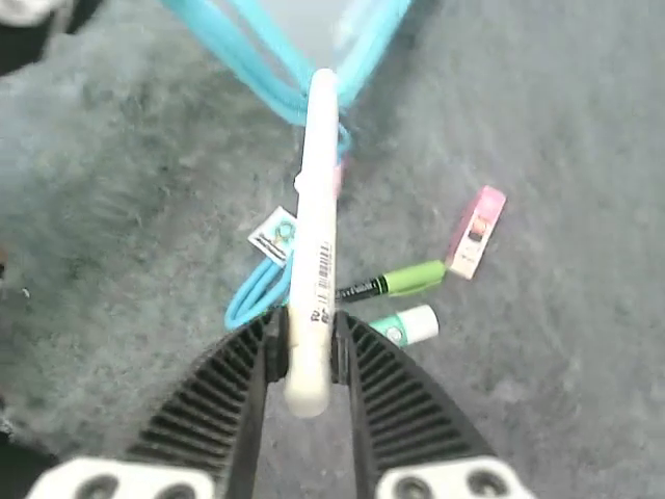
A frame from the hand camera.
Question: Distance from camera: which is greater, the pale white pen at (314,230) or the green marker at (400,282)?
Answer: the green marker

Question: Say the depth of the pink eraser at (475,232). Answer in centimetres. Round it.
Answer: 31cm

Question: From where this photo was taken, how far away is the surface at (231,393) (centimetres)? Round it.
Answer: 10cm

Question: I want to know how far the surface at (457,451) is from the camera. Answer in centimetres. Round it.
Answer: 8cm

